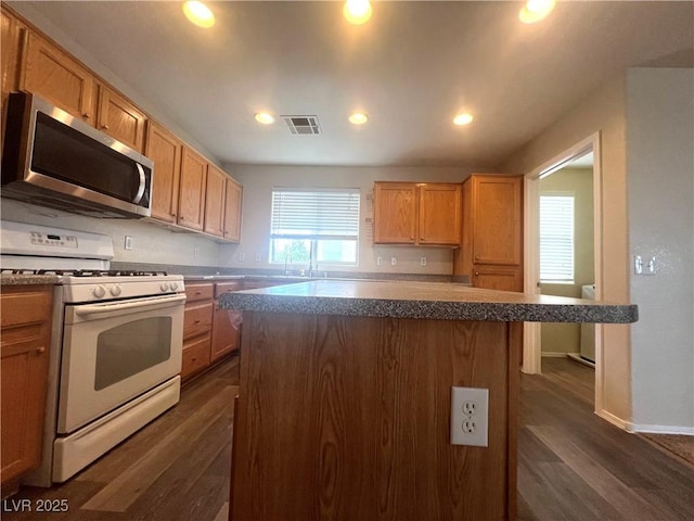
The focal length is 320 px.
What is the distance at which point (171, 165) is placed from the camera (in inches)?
107

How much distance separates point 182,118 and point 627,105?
3591 millimetres

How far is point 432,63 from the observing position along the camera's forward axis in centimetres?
212

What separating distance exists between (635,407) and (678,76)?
7.25 ft

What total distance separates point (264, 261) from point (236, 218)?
647 mm

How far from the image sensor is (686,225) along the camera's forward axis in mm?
2082

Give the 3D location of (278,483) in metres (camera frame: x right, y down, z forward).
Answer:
(-0.15, 0.49, 0.70)

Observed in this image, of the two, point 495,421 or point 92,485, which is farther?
point 92,485

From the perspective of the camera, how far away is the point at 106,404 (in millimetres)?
1626

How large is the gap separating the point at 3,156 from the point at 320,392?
1.87 meters

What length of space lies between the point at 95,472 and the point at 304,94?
2.69m

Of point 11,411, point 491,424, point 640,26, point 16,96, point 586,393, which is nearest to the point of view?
point 491,424

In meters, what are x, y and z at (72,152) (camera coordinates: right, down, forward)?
(-1.47, -0.58, 1.71)

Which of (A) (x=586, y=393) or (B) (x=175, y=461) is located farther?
(A) (x=586, y=393)

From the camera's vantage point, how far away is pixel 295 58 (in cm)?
212

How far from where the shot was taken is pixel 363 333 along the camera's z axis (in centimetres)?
72

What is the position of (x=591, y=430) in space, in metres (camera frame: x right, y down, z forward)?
(1.57, 1.09, 2.04)

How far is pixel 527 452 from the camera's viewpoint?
177 centimetres

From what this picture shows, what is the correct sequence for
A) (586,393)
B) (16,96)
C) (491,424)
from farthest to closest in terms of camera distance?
(586,393) → (16,96) → (491,424)

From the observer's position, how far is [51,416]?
54.7 inches

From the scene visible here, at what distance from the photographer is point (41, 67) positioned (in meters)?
1.59

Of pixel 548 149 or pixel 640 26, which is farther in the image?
pixel 548 149

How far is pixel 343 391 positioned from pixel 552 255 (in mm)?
4422
